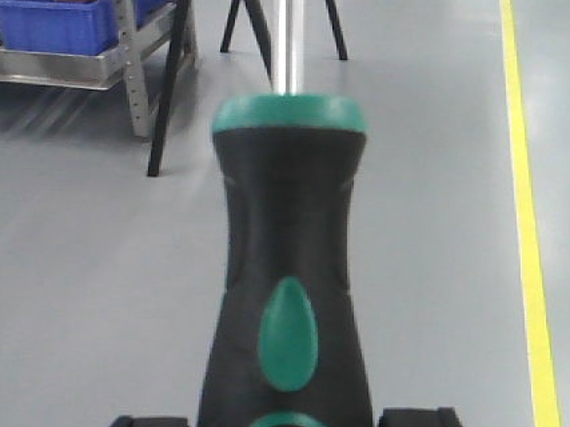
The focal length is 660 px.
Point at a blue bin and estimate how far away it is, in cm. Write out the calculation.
Pixel: (35, 26)
Edges: (0, 27), (116, 27)
Span in the image = 116 - 0 = 116 px
Real span ≈ 34.5 cm
Distance = focal length · real span / span in the image = 660 · 34.5 / 116 = 196.3 cm
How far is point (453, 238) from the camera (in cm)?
191.5
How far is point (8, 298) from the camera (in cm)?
174.3
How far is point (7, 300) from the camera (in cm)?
173.4
